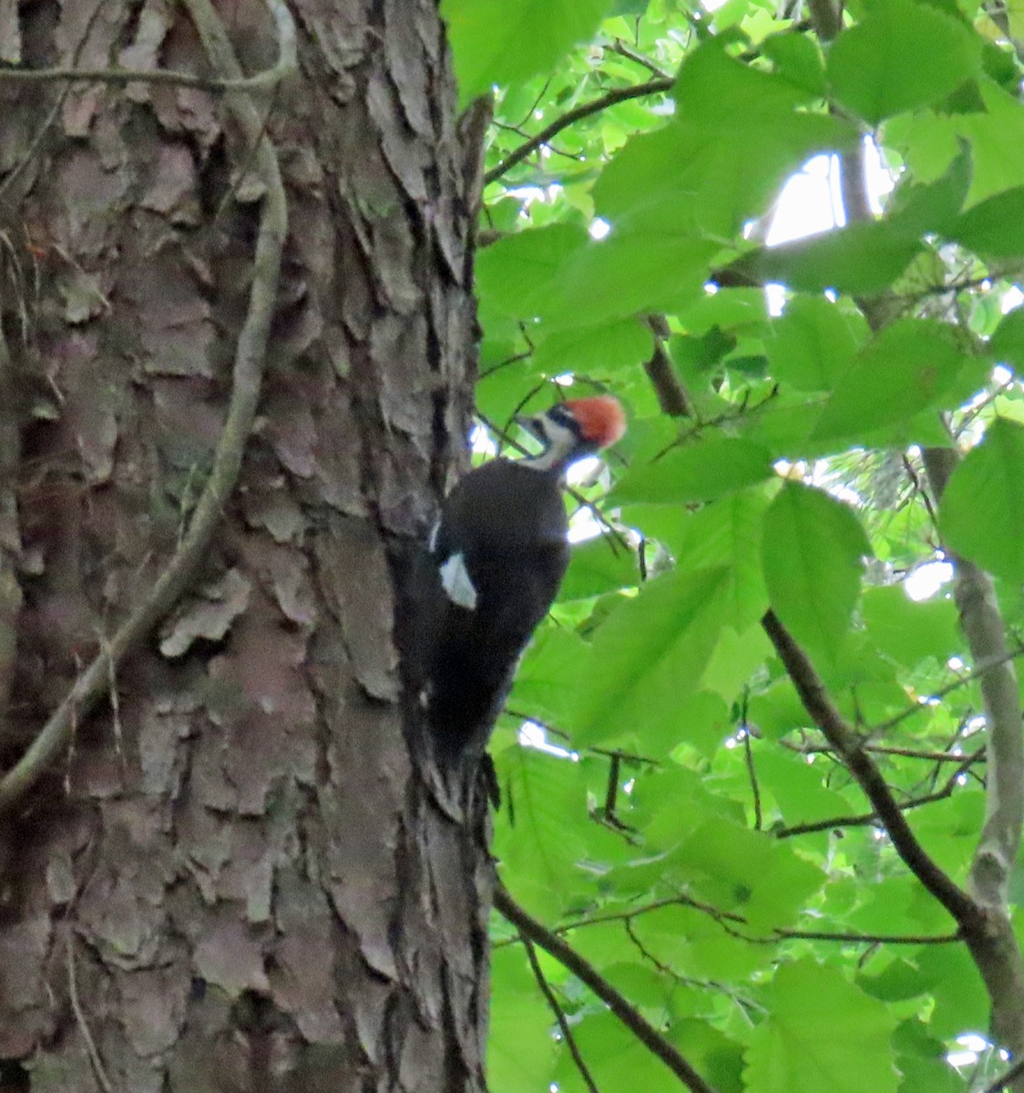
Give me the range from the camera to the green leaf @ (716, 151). Approximately 144.9 centimetres.
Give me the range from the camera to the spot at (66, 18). Approximately 172.0 centimetres.
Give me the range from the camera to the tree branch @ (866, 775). Approximately 194.6 centimetres.
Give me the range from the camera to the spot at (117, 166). Approximately 168.1 centimetres.
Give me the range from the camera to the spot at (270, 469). Approximately 165.3 centimetres.
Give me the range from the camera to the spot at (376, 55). Approximately 182.3 centimetres.
